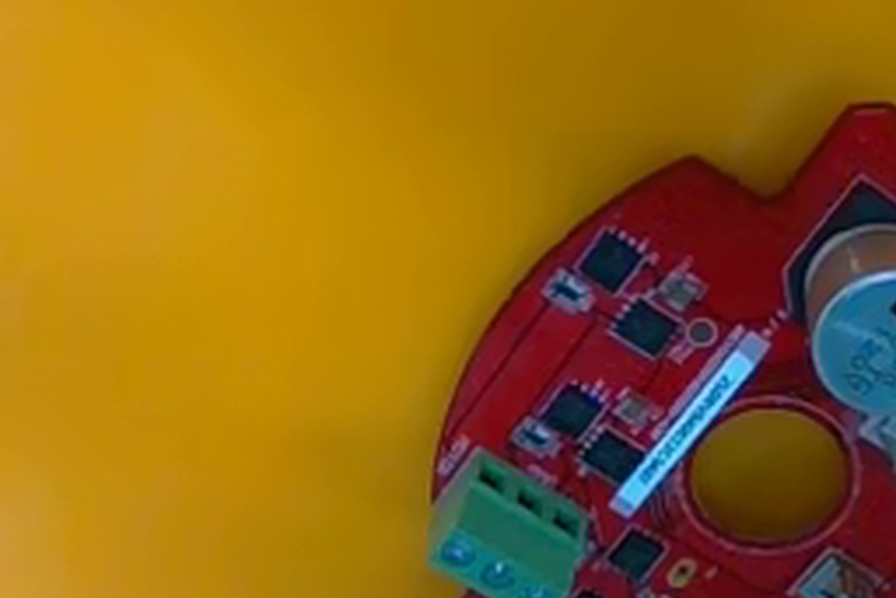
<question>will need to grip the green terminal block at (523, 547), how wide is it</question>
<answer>~1.7 cm.</answer>
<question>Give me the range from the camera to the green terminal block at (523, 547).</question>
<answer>~15.2 cm.</answer>
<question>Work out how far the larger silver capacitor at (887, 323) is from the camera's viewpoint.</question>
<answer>~13.6 cm.</answer>
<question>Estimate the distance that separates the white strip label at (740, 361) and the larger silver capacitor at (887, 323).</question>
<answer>~2.3 cm.</answer>
